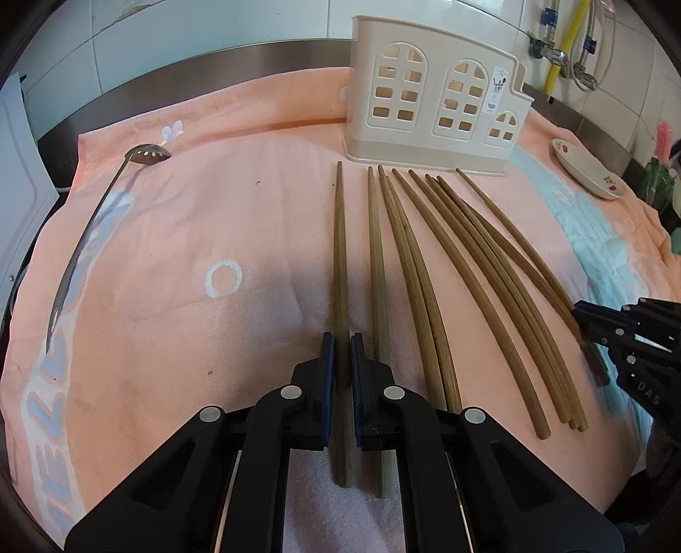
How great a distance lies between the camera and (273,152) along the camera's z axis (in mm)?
234

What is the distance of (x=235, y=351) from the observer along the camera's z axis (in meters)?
0.119

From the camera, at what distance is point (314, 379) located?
85 millimetres

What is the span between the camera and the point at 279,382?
0.112m

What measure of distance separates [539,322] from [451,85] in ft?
0.656

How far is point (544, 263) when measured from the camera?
0.166 meters

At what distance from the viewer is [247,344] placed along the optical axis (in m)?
0.122

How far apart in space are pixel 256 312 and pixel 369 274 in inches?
2.66

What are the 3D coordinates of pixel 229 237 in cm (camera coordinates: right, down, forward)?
(-7.7, -2.5, 16.4)

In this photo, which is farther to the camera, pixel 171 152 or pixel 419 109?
pixel 171 152

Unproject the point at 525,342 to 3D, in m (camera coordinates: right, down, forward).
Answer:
(0.112, 0.042, 0.128)

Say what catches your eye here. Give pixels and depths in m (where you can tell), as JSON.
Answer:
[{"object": "slotted metal spoon", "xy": [90, 230]}, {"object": "cream utensil holder", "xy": [430, 98], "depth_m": 0.179}, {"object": "pink towel", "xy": [192, 238], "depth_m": 0.161}]

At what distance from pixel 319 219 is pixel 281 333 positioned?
86 millimetres

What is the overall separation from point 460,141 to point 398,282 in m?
0.170

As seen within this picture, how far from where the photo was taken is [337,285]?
146 millimetres

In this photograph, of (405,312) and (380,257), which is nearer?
(405,312)

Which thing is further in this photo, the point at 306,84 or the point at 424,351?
the point at 306,84

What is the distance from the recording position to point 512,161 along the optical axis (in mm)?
291
